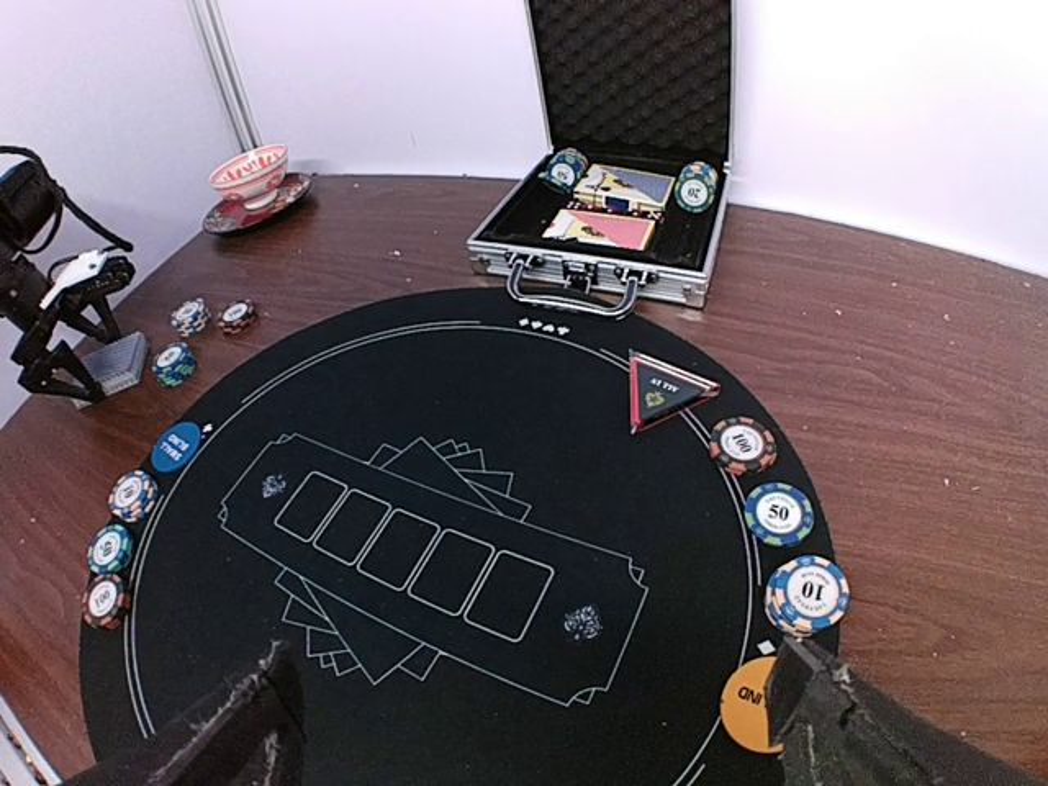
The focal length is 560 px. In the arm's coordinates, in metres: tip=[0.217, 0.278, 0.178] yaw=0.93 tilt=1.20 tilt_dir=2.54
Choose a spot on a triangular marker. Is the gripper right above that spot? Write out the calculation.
Triangular marker: at (664, 388)
Spot straight below the gripper: (583, 770)
Gap right in the picture ≈ 0.067 m
Gap up in the picture ≈ 0.227 m
Picture right, in the arm's axes = (cos(yaw), sin(yaw)) = (cos(0.93), sin(0.93)) = (0.598, 0.802)
Picture up, in the arm's axes = (-sin(yaw), cos(yaw)) = (-0.802, 0.598)
Move = gap right × picture right + gap up × picture up = 0.067 × (0.598, 0.802) + 0.227 × (-0.802, 0.598) = (-0.142, 0.189) m
New position = tip + move = (0.217, 0.278) + (-0.142, 0.189) = (0.075, 0.467) m
Distance to move = √((-0.142)² + 0.189²) = 0.236 m
Lined up (within 0.02 m)? 0.236 ≥ 0.02, so no
